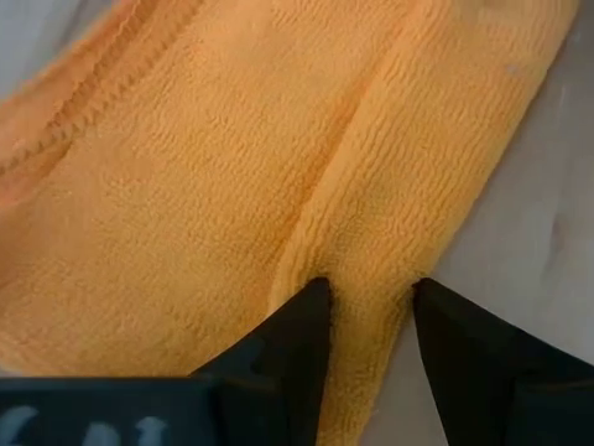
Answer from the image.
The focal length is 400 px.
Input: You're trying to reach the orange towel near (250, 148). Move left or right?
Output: Left.
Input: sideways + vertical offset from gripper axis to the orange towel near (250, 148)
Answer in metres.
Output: 0.035m to the left and 0.037m up.
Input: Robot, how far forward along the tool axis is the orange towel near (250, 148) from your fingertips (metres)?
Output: About 0.024m.
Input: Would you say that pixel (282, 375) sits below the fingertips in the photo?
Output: Yes.
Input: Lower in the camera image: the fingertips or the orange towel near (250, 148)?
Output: The fingertips.
